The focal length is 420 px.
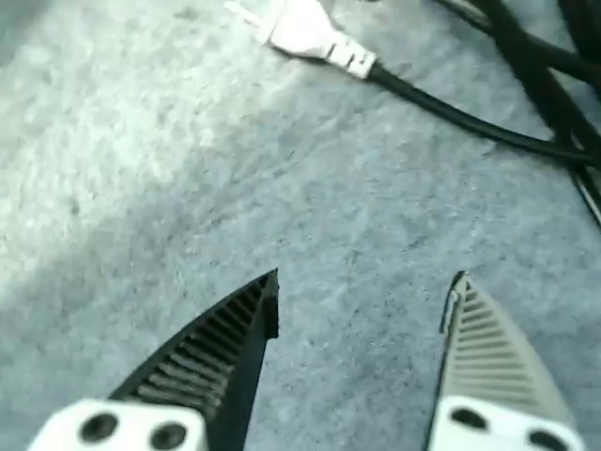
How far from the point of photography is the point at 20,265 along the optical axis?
0.650ft

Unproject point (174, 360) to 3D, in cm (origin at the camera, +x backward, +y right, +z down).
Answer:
(-9.1, -2.7, 2.9)

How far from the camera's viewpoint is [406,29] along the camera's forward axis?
0.145 m

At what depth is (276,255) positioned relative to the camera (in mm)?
170

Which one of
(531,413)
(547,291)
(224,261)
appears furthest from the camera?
(224,261)

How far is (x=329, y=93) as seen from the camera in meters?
0.154

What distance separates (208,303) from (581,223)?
143 mm

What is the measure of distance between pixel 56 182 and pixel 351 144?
129mm

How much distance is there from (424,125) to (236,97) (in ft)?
0.232

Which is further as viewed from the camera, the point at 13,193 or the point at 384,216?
the point at 13,193

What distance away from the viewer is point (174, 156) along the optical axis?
0.172m

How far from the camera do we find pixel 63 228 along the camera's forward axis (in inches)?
7.45

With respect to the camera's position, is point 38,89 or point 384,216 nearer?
point 384,216

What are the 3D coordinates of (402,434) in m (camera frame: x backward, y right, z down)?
(-0.173, 0.042, 0.085)

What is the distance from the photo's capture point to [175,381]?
0.283 feet

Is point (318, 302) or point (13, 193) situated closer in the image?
point (318, 302)

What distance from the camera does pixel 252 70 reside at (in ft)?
0.521

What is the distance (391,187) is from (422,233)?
20 mm

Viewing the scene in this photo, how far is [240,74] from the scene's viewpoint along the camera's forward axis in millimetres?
160

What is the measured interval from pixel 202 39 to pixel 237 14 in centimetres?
1.6

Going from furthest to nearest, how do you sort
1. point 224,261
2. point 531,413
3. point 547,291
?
point 224,261, point 547,291, point 531,413

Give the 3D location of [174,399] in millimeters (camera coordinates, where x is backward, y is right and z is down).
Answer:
(-82, -24, 33)

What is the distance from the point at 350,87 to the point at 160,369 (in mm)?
112
